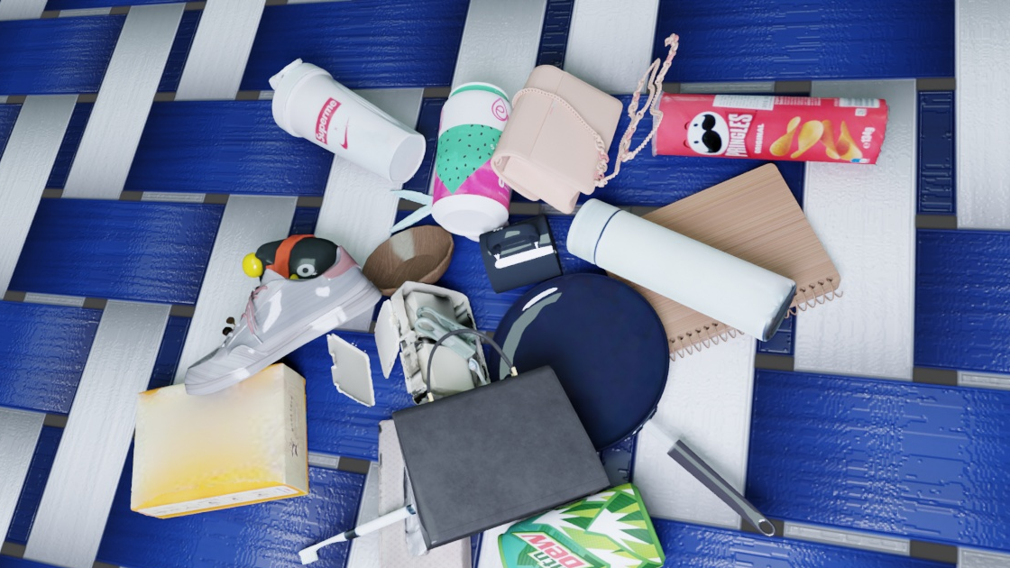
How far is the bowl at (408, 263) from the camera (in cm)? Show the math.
Edge pixels: (362, 271), (453, 247)
Actual span across the view ≈ 11.1 cm
Apparent span = √((453 - 362)² + (271 - 247)²) = 94 px
Focal length ≈ 830 px
Distance from the camera = focal length · actual span / apparent span = 830 · 11.1 / 94 = 98.0 cm
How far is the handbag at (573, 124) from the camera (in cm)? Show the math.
Edge pixels: (676, 34), (554, 208)
Actual span across the view ≈ 23.1 cm
Apparent span = √((676 - 554)² + (208 - 34)²) = 213 px
Distance from the camera = focal length · actual span / apparent span = 830 · 23.1 / 213 = 90.0 cm
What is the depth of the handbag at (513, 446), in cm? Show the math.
Edge pixels: (407, 486), (584, 427)
Actual span across the view ≈ 18.3 cm
Apparent span = √((584 - 407)² + (486 - 427)²) = 187 px
Distance from the camera = focal length · actual span / apparent span = 830 · 18.3 / 187 = 81.2 cm
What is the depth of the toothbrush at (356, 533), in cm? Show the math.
Edge pixels: (299, 559), (415, 508)
Actual span across the view ≈ 13.2 cm
Apparent span = √((415 - 299)² + (559 - 508)²) = 127 px
Distance from the camera = focal length · actual span / apparent span = 830 · 13.2 / 127 = 86.3 cm
